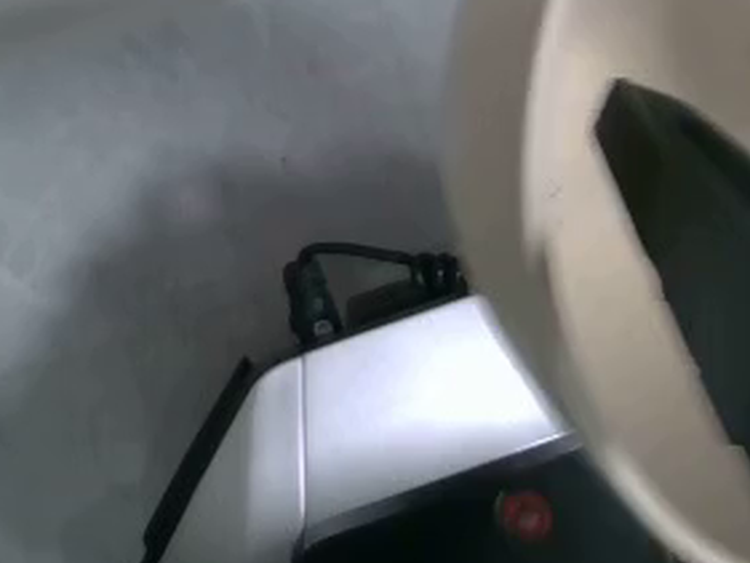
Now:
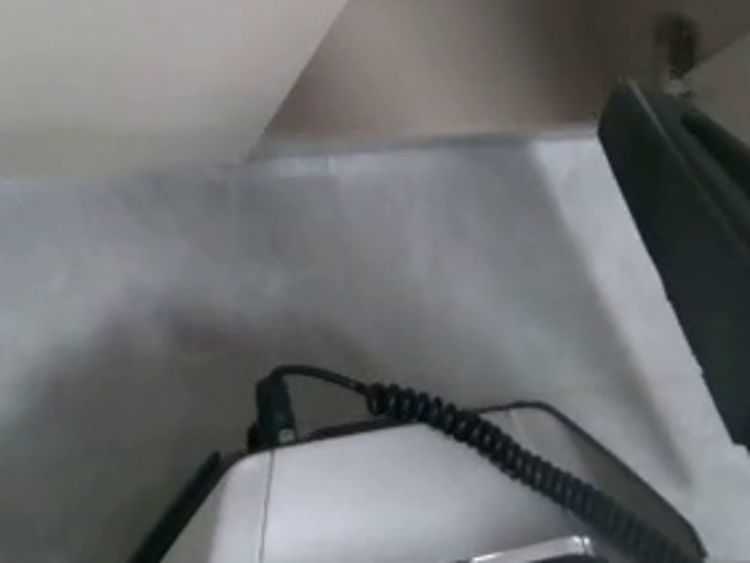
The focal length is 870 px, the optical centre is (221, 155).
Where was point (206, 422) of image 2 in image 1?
[266, 285]
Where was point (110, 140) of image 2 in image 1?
[71, 7]
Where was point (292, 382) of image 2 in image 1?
[325, 263]
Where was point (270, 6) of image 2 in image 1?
out of view
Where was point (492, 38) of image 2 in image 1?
out of view
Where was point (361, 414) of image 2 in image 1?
[413, 282]
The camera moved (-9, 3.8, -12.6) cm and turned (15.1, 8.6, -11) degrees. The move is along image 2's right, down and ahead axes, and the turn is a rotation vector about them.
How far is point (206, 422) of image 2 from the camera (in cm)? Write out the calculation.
Same point in image 1: (266, 285)
Lens distortion: small
With the camera's turn undone = (266, 285) rotated by (-15.1, -8.6, 11) degrees = (82, 529)
Parallax in x = 82 − 206 = -124 px
Pixels from centre = 82 − 221 = -139 px
Depth = (focal length × move right − pixels from centre × move ahead) ÷ parallax = (870 × (-9) − (-139) × (-12.6)) ÷ (-124) = (-7830 − 1751.4) ÷ (-124) = -9581.4 ÷ (-124) = 77.3 cm
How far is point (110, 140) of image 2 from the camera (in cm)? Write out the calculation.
Same point in image 1: (71, 7)
Lens distortion: small
With the camera's turn undone = (71, 7) rotated by (-15.1, -8.6, 11) degrees = (-55, 196)
Parallax in x = -55 − 110 = -165 px
Pixels from centre = -55 − 221 = -276 px
Depth = (focal length × move right − pixels from centre × move ahead) ÷ parallax = (870 × (-9) − (-276) × (-12.6)) ÷ (-165) = (-7830 − 3477.6) ÷ (-165) = -11307.6 ÷ (-165) = 68.5 cm
